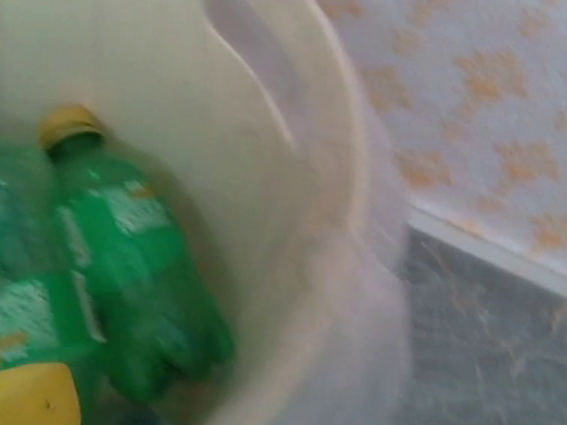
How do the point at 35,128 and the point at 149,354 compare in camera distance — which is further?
the point at 35,128

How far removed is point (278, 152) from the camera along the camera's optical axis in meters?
0.250

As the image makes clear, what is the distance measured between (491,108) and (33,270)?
1.145 feet

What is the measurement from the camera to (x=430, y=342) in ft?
1.589

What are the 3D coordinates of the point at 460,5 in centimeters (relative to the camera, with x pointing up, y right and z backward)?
(14.6, 12.4, -39.3)

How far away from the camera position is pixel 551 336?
515 mm

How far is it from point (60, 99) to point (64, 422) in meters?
0.268

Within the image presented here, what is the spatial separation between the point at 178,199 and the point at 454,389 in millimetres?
279

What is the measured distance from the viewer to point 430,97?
466mm

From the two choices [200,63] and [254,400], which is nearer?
[254,400]

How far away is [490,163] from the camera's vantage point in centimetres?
49.7

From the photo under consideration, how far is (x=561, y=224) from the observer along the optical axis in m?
0.522

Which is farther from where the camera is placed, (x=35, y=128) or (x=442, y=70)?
(x=442, y=70)

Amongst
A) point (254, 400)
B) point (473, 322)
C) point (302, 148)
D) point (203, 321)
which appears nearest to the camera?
point (254, 400)

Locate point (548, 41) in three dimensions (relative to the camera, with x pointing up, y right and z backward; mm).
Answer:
(121, 187, -389)

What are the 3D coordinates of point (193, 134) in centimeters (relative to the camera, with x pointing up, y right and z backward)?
(4.0, -4.6, -30.7)

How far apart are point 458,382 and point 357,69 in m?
0.268

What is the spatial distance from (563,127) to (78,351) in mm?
378

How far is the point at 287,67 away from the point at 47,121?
0.170 metres

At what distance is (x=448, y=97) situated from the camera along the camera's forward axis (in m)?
0.460

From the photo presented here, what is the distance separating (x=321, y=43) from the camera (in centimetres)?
20.3

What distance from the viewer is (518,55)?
407 mm

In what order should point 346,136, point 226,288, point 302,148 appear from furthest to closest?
point 226,288
point 302,148
point 346,136
